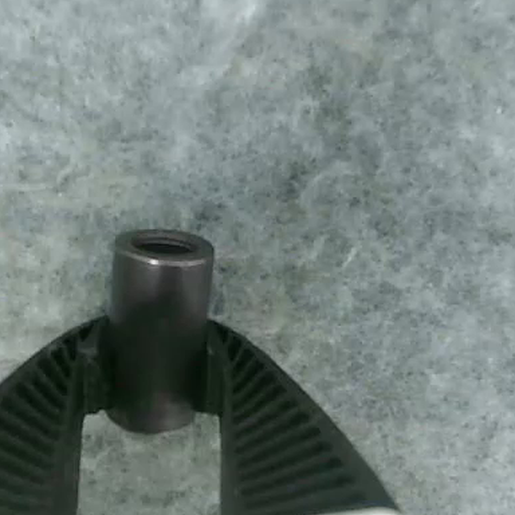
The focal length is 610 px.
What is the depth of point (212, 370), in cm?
11.8
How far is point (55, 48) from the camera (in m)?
0.125
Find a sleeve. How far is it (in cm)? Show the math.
Pixel: (160, 307)
Endpoints: (108, 328), (205, 335)
Size in the image = √((205 - 108)² + (335 - 328)²) = 97 px
Actual size ≈ 1.9 cm
Distance from the camera = focal length · actual size / size in the image = 610 · 1.9 / 97 = 11.9 cm
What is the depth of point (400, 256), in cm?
13.9
